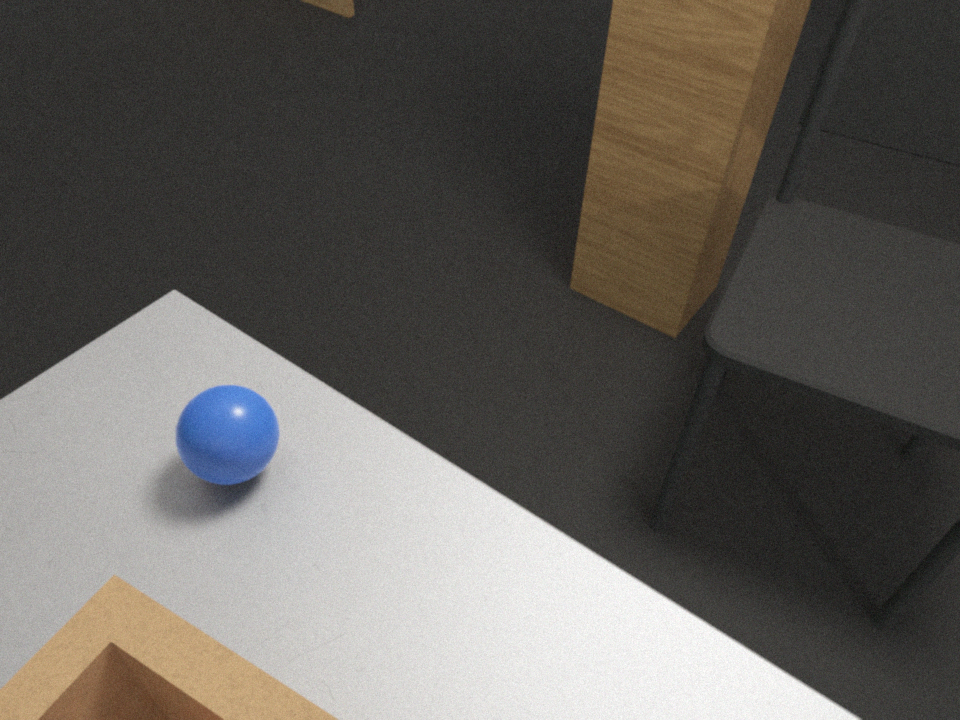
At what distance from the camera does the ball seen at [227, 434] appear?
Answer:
0.29 m
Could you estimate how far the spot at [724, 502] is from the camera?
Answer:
1.40 m
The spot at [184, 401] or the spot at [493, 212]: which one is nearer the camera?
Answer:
the spot at [184, 401]
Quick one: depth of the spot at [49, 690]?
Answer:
0.19 m
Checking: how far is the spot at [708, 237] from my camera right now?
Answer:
1.51 m
